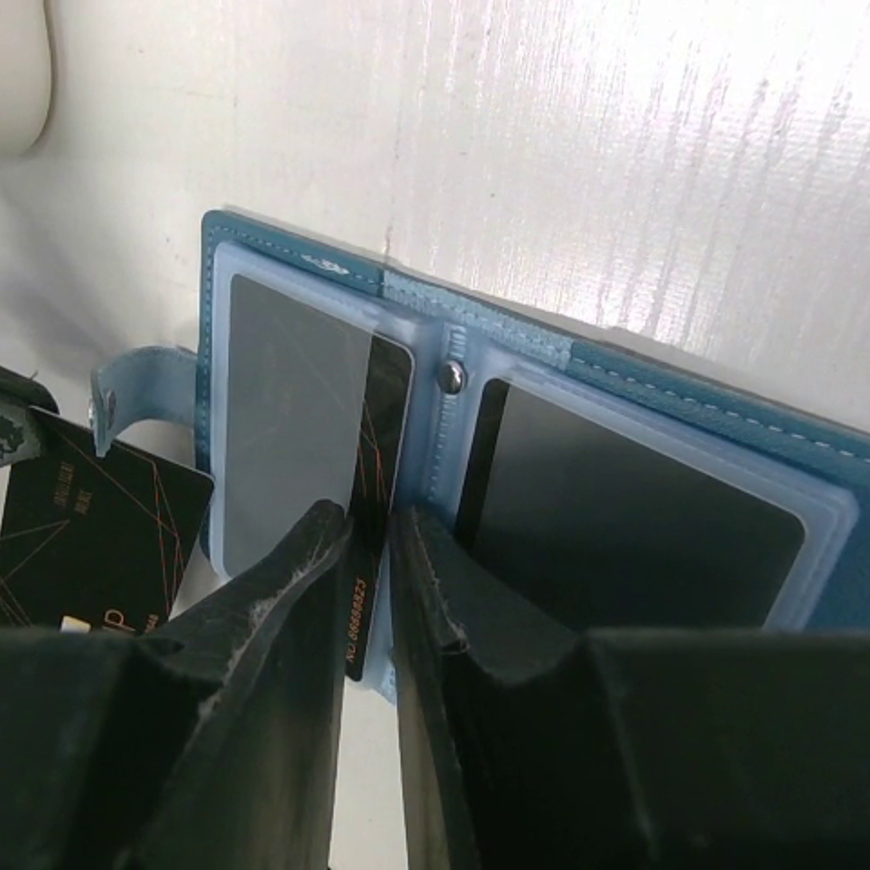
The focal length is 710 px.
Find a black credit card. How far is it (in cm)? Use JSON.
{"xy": [385, 454], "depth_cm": 14.6}
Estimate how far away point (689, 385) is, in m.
0.108
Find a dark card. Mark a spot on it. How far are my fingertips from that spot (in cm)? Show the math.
Where the fingertips would meet: at (371, 518), depth ~ 14.9 cm
Dark card: at (624, 508), depth ~ 11.6 cm
Forward = object depth - fingertip depth = 11.6 - 14.9 = -3.3 cm
Right of the fingertips ~ 4.2 cm
Down from the fingertips ~ -0.6 cm
Distance = sqrt(forward**2 + right**2 + down**2) = sqrt((-3.3)**2 + 4.2**2 + (-0.6)**2) = 5.4 cm
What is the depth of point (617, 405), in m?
0.114
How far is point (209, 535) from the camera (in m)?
0.203
